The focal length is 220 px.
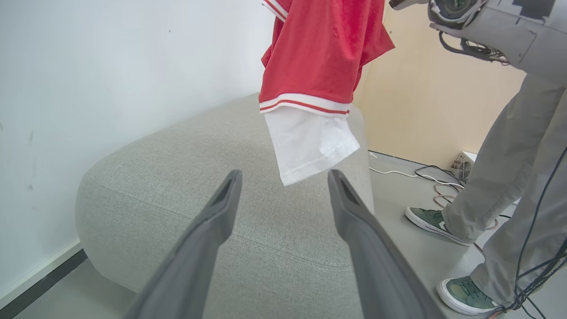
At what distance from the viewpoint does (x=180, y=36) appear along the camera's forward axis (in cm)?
65.7

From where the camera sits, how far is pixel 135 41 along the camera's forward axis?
0.529 m

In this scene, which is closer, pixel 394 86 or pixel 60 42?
pixel 60 42

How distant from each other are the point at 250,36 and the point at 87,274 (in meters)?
1.095

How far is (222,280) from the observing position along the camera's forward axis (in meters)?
0.312

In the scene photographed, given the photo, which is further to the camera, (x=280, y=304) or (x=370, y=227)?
(x=280, y=304)

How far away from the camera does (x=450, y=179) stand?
1.340m

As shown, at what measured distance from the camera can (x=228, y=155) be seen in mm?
438

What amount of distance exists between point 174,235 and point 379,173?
4.018ft

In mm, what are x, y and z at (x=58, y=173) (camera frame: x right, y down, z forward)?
(-478, 30, 432)

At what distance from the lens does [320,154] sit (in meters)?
0.264

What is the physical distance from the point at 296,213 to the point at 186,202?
17.6 cm

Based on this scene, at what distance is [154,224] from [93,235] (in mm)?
140

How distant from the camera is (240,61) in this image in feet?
3.383

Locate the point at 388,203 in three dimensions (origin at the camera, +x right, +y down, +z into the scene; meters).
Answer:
(0.509, 0.214, 1.021)

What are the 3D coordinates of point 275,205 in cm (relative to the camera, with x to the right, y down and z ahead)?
(-1.2, 7.6, 34.7)

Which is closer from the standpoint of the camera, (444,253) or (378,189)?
(444,253)

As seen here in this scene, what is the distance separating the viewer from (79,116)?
45.0cm

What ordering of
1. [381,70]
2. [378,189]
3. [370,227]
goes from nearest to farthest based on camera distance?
[370,227], [378,189], [381,70]

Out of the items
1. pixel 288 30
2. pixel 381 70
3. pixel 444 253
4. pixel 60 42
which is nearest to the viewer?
pixel 288 30

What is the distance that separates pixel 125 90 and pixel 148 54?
0.118 meters

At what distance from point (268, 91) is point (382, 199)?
3.112 feet

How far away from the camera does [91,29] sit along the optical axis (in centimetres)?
42.9
